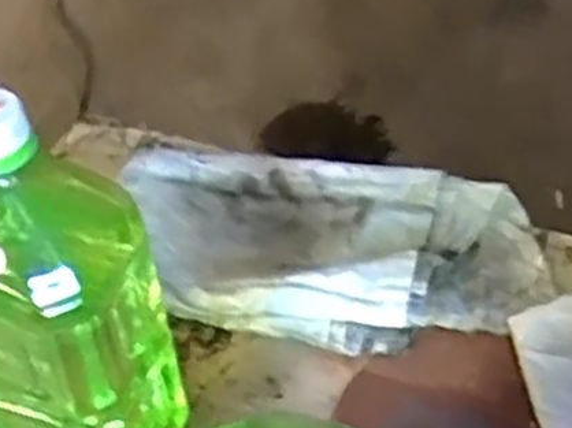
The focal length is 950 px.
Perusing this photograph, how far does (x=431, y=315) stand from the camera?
1.777 feet

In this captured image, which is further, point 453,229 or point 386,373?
point 453,229

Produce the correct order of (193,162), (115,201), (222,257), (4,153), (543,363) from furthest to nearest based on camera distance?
1. (193,162)
2. (222,257)
3. (543,363)
4. (115,201)
5. (4,153)

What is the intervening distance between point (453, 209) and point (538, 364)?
124 millimetres

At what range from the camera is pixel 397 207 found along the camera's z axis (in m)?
0.597

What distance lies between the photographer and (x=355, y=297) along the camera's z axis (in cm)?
53.1

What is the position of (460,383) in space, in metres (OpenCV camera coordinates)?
(0.093, 0.091, 0.514)

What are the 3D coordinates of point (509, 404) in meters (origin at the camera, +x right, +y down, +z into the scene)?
(0.117, 0.099, 0.501)

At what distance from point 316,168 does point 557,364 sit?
199mm

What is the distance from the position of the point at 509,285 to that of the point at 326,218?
0.117m

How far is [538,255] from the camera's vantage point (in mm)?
578

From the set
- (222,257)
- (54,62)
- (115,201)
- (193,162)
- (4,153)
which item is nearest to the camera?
(4,153)

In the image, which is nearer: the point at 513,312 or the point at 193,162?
the point at 513,312

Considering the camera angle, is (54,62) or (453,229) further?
(54,62)

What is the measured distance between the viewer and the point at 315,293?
1.753ft

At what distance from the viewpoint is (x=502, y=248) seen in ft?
1.897

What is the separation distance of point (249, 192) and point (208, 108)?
1.356 meters

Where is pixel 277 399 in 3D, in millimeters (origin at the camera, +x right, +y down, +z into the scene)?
(-5, 99, 515)

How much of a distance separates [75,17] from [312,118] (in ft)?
2.627

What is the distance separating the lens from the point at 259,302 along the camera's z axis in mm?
539

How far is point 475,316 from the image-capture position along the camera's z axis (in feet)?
1.775

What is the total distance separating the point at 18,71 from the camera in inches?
79.74

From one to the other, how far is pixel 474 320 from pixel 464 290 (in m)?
0.022
